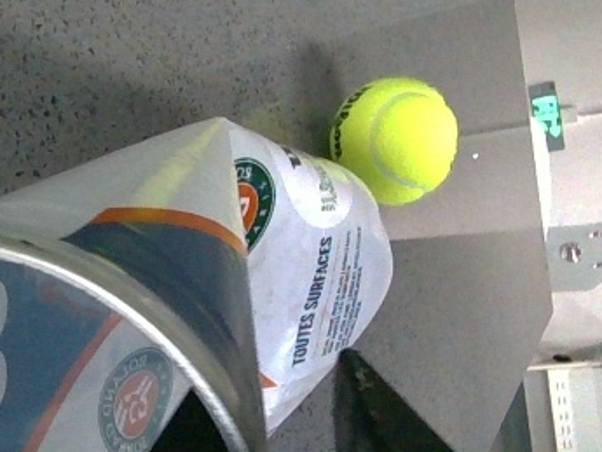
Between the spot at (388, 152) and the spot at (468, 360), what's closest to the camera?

the spot at (388, 152)

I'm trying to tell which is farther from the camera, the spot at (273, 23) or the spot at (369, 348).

the spot at (369, 348)

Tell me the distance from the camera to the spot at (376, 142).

~0.354m

